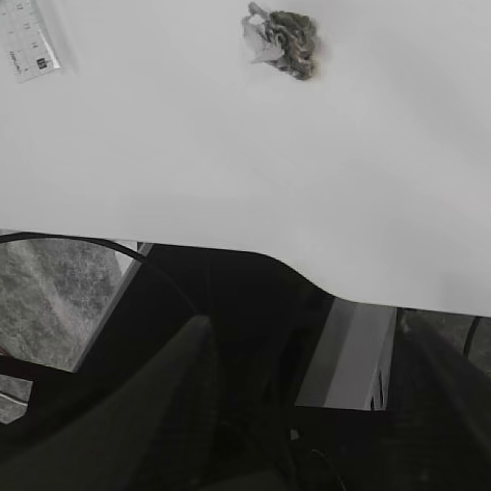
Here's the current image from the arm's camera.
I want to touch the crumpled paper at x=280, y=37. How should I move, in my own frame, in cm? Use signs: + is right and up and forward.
[-0.6, 5.3, 15.2]
